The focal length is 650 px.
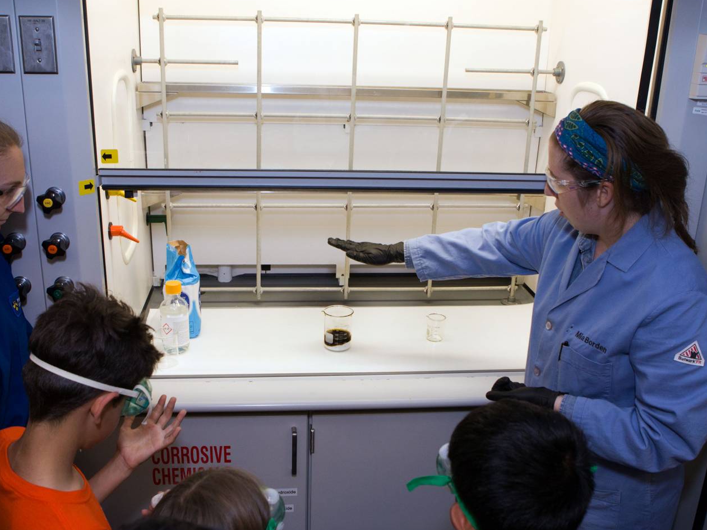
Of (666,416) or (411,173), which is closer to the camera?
(666,416)

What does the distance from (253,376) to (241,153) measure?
117cm

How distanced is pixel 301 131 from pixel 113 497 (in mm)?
1591

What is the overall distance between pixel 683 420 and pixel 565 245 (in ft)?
1.68

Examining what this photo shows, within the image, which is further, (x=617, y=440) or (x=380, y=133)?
(x=380, y=133)

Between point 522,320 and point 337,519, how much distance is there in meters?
1.00

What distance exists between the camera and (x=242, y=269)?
8.83 feet

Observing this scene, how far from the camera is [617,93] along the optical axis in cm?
219

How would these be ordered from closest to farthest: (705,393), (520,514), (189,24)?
(520,514), (705,393), (189,24)

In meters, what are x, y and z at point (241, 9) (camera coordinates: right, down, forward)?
(-0.44, -1.01, 2.58)

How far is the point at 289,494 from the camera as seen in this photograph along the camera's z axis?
188 centimetres

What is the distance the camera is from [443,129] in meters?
2.72

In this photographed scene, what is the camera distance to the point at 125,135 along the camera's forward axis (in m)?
2.26

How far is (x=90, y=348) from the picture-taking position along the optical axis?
1.20m

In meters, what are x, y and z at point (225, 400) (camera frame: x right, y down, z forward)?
(-0.35, 0.37, 1.75)

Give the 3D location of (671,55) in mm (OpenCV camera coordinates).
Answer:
(880, -578, 1816)

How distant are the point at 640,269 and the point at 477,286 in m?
1.29

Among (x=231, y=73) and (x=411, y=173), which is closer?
(x=411, y=173)

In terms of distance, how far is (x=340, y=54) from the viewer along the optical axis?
2.69m

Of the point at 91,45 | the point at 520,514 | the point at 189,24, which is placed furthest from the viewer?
the point at 189,24

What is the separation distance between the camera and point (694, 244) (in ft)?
5.38

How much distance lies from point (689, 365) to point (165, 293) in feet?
4.88

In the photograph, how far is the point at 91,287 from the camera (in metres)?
1.32
